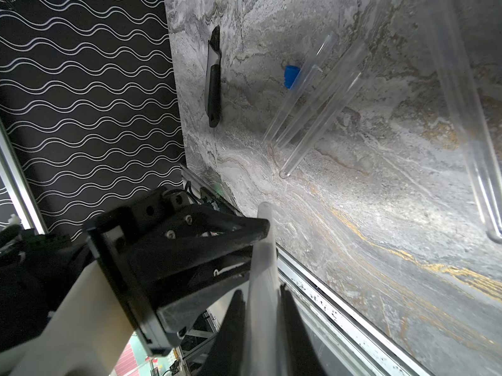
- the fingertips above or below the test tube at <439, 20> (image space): below
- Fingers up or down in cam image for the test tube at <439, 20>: up
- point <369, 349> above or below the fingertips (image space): below
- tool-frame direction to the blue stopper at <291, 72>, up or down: up
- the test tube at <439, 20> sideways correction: 11 centimetres right
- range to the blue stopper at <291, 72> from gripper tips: 22 centimetres
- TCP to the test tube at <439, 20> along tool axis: 11 centimetres
